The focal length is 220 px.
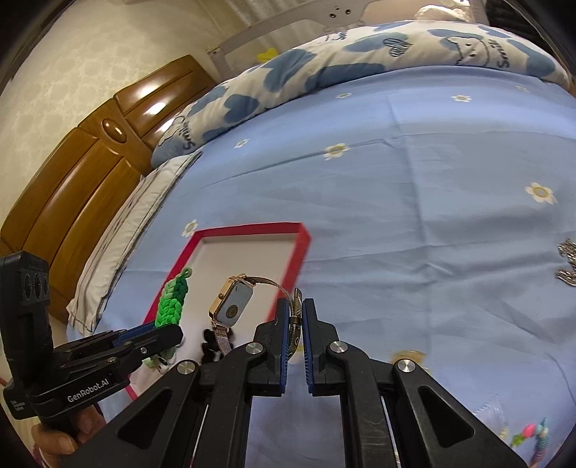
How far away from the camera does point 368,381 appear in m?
0.056

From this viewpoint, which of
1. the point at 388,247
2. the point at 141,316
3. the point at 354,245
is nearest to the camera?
the point at 388,247

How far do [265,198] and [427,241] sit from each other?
25.4 cm

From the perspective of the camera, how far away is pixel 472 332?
0.125 meters

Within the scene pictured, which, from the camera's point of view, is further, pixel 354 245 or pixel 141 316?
pixel 141 316

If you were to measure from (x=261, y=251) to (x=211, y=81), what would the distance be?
1.660 metres

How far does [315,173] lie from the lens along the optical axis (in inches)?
13.26

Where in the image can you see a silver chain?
[567, 275]

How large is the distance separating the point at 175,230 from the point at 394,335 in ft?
1.563

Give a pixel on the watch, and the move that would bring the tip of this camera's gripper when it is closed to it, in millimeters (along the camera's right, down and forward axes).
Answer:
[232,306], offset (-41, 2, 9)

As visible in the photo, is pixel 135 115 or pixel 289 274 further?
pixel 135 115

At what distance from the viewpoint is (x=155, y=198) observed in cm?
62.1

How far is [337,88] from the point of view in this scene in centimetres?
56.3

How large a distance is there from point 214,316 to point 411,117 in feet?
1.435

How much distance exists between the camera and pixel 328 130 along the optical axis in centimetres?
40.7

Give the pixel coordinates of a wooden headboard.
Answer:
[89,173]

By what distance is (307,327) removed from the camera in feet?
0.301

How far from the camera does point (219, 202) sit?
0.428m

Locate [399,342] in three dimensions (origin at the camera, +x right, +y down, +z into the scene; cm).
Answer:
(8.6, 7.7, 15.2)

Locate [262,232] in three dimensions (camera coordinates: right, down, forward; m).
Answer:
(-0.041, -0.020, 0.295)

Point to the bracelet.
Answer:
(173, 302)
